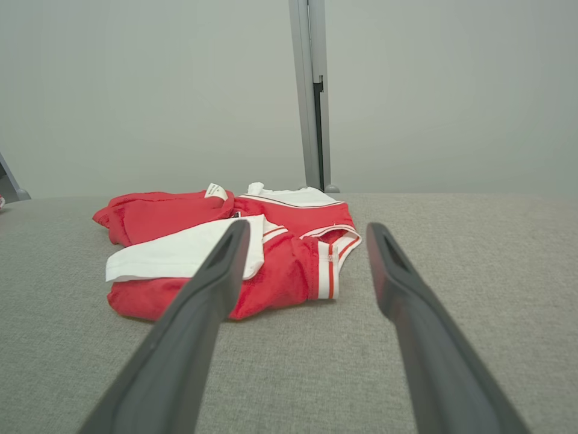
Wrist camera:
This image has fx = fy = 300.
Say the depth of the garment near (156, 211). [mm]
I'd say 367 millimetres.
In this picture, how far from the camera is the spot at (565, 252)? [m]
Estimated at 0.263 metres.
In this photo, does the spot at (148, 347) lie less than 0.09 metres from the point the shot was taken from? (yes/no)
Yes
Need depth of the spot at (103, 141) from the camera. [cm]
81.9 centimetres from the camera.
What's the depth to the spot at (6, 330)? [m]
I'd estimate 0.262 metres.
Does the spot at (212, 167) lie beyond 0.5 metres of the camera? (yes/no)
Yes
